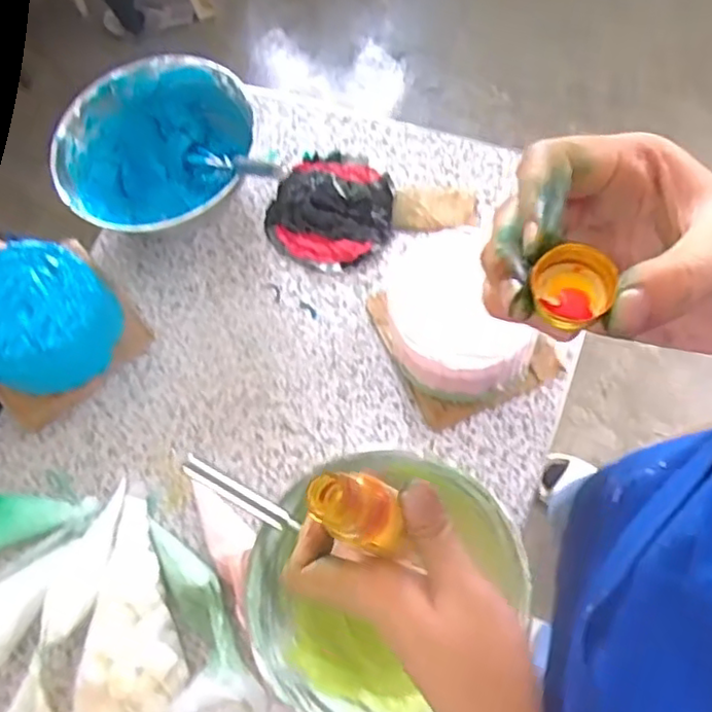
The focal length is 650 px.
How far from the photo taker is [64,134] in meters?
0.774

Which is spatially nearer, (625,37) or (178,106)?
(178,106)

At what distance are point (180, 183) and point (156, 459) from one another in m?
0.341

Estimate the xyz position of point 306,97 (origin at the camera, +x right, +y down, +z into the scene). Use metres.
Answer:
(-0.135, -0.698, 1.762)

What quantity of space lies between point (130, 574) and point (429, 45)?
5.069ft

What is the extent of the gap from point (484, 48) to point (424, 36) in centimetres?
16.0

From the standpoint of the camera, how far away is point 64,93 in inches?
67.38

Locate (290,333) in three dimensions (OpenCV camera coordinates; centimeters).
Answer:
(-7.6, -2.6, 75.8)

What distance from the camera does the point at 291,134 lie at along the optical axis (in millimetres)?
850

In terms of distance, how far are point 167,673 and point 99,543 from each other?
0.536ft

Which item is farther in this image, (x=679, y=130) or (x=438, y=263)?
(x=679, y=130)

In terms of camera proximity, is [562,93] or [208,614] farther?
[562,93]

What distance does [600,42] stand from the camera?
1786 mm

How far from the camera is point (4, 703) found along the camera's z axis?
0.655 meters

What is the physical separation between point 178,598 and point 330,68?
145.9 centimetres

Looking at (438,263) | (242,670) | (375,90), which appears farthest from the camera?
(375,90)

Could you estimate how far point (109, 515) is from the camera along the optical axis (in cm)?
70.9

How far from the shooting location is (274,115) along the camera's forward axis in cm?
86.2

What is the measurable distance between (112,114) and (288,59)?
3.568ft

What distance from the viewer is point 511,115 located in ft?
5.518

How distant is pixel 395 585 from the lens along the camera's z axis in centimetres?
28.2

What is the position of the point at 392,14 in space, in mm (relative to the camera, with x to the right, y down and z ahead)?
(99, -926, 1774)

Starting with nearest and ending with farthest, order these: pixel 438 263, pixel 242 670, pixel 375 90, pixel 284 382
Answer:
pixel 242 670, pixel 438 263, pixel 284 382, pixel 375 90
